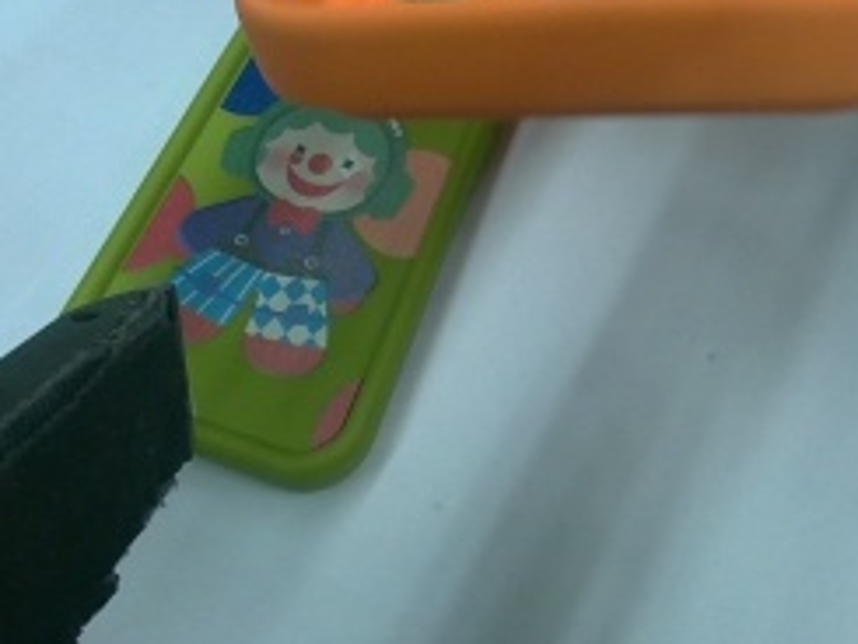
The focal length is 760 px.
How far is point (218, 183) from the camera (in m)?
0.19
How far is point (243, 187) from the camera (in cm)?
18.7
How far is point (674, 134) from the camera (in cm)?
21.0
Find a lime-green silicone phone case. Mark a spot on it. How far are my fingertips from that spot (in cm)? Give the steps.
Where the fingertips would meet: pixel (555, 313), depth ≈ 11.4 cm
Lime-green silicone phone case: pixel (292, 215), depth ≈ 18.4 cm
Ahead = object depth - fingertip depth = 18.4 - 11.4 = 7.0 cm
Right of the fingertips ≈ -5.7 cm
Down from the fingertips ≈ -1.9 cm
Straight-line distance = sqrt(ahead^2 + right^2 + down^2) = sqrt(7.0^2 + (-5.7)^2 + (-1.9)^2) = 9.2 cm
